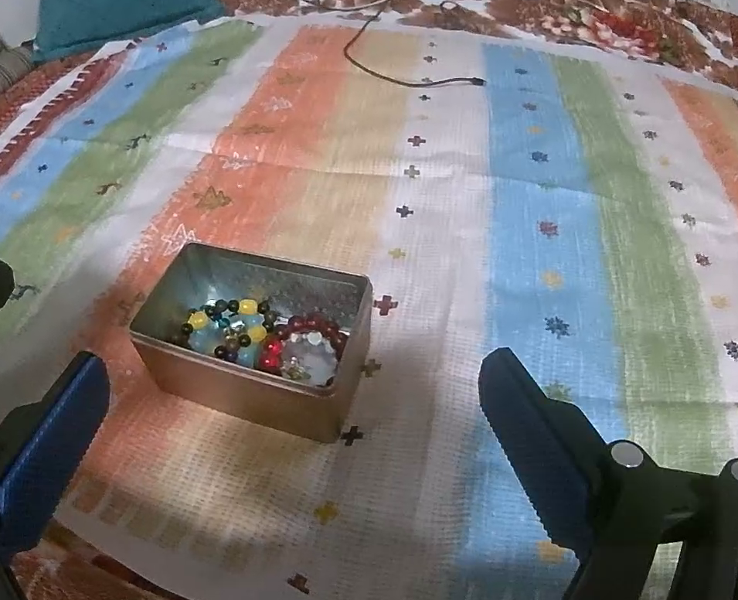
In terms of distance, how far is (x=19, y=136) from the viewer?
53.9 centimetres

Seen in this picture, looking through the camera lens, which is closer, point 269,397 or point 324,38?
point 269,397

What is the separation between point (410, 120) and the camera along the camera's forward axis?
21.63 inches

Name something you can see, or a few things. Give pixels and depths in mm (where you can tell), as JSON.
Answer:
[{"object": "black cable", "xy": [347, 52]}, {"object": "metal tin", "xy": [252, 343], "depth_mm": 342}, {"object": "striped cloth", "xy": [535, 227], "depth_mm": 434}]

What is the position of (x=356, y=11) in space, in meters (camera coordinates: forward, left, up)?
(0.781, 0.009, 0.539)

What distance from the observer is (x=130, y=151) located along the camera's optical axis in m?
0.51

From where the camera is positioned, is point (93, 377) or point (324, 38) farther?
point (324, 38)

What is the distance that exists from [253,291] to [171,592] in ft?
0.73

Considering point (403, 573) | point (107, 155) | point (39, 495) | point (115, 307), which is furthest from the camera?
point (107, 155)

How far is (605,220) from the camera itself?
1.447ft

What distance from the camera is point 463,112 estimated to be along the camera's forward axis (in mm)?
560

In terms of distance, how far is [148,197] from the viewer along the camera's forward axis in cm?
45.0

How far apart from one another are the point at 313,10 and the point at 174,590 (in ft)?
3.06

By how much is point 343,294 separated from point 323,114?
1.065 feet

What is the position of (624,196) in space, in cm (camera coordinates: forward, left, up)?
(46.4, -28.6, 10.2)

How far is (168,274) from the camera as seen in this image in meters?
0.31

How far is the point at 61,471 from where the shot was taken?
79mm

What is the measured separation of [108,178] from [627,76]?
2.653ft
